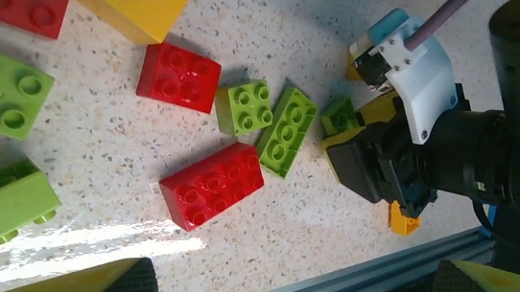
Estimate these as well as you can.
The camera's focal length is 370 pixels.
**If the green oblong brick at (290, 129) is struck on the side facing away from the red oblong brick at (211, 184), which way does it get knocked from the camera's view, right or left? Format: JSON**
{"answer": "left"}

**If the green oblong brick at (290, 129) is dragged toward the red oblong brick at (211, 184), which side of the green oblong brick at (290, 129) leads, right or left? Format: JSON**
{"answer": "left"}

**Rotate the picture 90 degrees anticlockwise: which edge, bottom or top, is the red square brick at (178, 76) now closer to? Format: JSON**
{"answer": "bottom"}

